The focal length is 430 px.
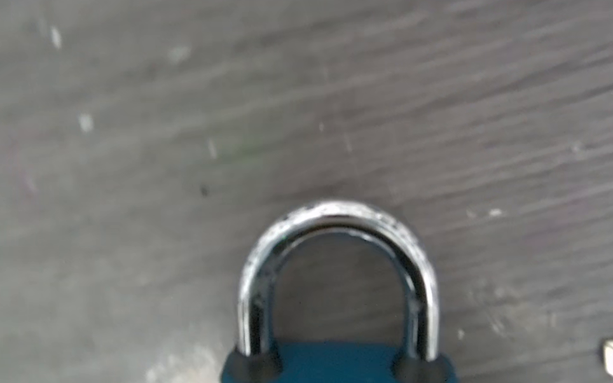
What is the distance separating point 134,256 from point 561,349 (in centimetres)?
9.0

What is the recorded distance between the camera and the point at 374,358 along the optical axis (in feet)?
0.28

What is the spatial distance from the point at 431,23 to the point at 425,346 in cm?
5.5

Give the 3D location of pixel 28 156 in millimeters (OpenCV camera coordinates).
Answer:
(-52, -6, 86)

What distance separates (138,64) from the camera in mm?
80

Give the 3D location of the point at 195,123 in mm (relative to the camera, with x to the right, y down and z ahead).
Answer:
(-20, -12, 81)

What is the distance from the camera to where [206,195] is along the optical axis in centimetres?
8.5

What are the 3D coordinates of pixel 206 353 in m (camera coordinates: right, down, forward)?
(-0.021, 0.033, 0.093)

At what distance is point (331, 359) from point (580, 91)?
0.218 feet

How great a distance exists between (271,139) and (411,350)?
0.05 meters

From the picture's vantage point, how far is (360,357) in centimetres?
8.5

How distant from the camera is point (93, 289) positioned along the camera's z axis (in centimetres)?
9.1

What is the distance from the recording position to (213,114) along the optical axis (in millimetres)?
81

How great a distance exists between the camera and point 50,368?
0.317ft

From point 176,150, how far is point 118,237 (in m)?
0.02

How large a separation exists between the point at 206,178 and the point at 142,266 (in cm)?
2.2

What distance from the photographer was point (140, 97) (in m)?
0.08

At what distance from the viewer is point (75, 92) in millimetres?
82
